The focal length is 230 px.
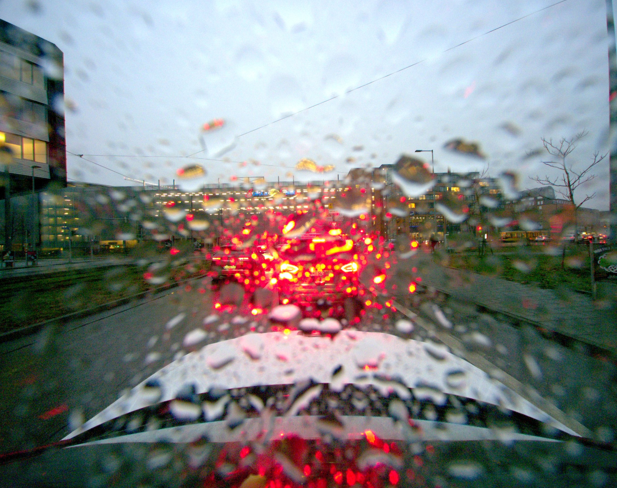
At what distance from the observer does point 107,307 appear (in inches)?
221

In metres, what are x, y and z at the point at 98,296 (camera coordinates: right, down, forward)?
(-6.10, 1.51, 6.57)

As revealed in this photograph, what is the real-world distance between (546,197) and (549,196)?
10 cm

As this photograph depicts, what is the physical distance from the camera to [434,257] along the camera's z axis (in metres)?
16.3

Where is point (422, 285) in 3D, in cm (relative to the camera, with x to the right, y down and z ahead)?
(381, 146, 800)

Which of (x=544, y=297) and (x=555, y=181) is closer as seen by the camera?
(x=544, y=297)

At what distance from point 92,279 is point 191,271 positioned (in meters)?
4.01

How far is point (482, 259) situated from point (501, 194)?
12.8ft

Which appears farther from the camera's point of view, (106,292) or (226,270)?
(226,270)

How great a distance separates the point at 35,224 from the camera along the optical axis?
67.8 feet

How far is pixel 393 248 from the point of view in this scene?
37.6 m

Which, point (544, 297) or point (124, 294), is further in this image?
point (124, 294)

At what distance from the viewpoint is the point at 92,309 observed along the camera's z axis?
222 inches

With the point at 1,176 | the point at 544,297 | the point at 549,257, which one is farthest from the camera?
the point at 1,176

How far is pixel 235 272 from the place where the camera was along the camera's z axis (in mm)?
9917

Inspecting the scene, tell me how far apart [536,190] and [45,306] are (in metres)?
16.5

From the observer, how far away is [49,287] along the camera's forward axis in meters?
8.80

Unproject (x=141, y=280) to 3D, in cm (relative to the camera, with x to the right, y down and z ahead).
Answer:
(-745, 161, 1005)

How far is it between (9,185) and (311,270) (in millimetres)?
29094

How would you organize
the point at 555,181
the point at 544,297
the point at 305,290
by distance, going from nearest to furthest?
the point at 305,290 < the point at 544,297 < the point at 555,181

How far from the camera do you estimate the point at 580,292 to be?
5.57 metres

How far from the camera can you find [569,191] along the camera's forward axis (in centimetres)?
837

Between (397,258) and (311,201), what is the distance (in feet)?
43.4
